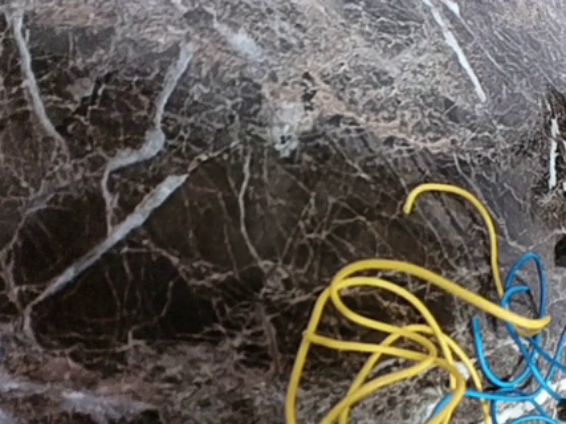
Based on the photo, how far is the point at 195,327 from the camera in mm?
99

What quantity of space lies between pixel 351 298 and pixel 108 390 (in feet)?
0.218

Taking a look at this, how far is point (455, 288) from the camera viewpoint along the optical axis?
0.434 feet

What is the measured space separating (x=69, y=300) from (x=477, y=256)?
0.414ft

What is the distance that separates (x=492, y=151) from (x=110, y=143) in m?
0.133

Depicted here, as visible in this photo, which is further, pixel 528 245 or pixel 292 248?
pixel 528 245

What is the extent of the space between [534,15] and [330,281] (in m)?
0.191

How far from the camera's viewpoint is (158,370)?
9.3 cm

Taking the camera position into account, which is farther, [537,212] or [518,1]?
[518,1]

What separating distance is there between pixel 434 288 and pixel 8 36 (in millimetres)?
136

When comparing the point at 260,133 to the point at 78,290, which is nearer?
the point at 78,290

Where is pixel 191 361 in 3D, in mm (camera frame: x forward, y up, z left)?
(97, -33, 21)

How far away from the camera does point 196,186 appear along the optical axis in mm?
104

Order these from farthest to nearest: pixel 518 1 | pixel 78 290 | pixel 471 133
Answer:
pixel 518 1 → pixel 471 133 → pixel 78 290

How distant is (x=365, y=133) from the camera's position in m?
0.130

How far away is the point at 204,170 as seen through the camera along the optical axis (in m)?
0.106

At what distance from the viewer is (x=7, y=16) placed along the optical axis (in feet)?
0.288

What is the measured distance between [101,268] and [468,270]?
0.113 metres

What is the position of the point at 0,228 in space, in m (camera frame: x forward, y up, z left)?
(0.083, -0.003, 0.059)

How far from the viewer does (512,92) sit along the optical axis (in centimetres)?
17.3

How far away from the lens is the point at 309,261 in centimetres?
11.5

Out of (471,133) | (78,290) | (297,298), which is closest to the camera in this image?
(78,290)

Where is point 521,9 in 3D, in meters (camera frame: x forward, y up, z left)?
(0.193, 0.105, -0.118)
